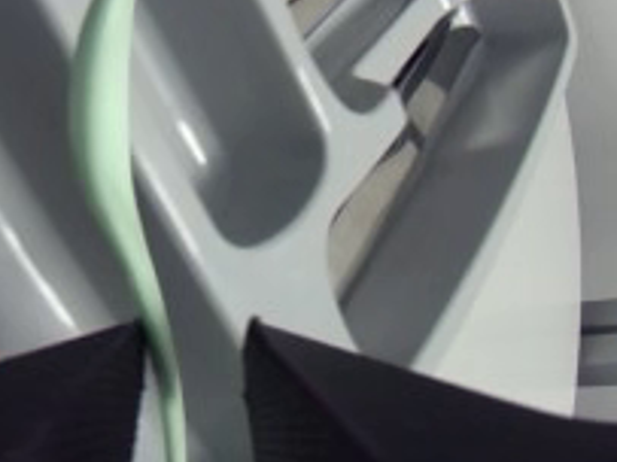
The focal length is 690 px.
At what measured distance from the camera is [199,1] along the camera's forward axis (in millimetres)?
152

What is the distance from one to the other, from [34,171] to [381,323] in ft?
0.362

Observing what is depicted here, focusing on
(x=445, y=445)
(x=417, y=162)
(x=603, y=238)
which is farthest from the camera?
(x=603, y=238)

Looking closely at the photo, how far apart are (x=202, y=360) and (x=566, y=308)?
0.376 meters

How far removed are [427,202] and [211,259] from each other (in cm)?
13.0

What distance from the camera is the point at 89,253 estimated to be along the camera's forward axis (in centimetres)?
14.2

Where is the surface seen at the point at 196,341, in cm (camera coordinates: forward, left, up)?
(14.5, 2.3, -2.4)

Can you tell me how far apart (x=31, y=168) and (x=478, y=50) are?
26.6 centimetres

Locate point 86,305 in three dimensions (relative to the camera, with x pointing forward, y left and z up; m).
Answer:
(0.149, 0.049, -0.017)

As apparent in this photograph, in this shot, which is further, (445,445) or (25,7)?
(25,7)

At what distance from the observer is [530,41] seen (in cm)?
34.1

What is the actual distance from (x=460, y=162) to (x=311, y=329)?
13.3 centimetres

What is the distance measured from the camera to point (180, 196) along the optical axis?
131 millimetres

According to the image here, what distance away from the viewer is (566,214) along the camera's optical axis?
48.4 centimetres

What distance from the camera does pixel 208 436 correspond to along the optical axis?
0.540 ft

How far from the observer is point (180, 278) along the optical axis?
0.135 m

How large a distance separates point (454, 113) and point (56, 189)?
0.206m

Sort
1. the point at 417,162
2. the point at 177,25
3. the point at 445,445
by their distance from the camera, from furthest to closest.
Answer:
the point at 417,162 > the point at 177,25 > the point at 445,445

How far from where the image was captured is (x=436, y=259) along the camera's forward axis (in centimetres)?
22.2

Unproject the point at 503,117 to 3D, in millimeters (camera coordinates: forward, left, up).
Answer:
(292, -86, 48)

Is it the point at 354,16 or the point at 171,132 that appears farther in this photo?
the point at 354,16

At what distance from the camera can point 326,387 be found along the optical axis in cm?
6.9

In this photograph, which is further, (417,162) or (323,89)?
(417,162)
